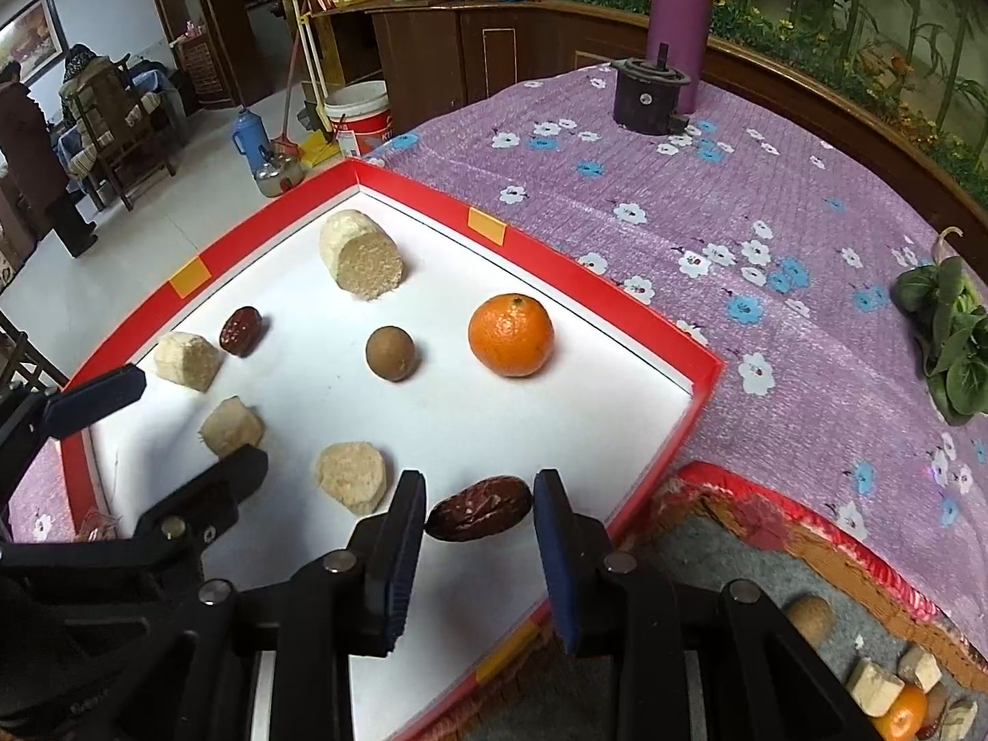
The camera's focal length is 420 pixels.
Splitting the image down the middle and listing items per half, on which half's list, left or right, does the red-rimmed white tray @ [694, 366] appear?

right

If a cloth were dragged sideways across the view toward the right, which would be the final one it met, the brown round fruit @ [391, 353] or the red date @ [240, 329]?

the brown round fruit

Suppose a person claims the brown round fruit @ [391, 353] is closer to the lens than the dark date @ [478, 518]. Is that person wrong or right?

wrong

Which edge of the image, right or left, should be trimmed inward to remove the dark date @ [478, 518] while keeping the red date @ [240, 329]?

right

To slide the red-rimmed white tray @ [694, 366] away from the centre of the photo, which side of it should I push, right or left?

left

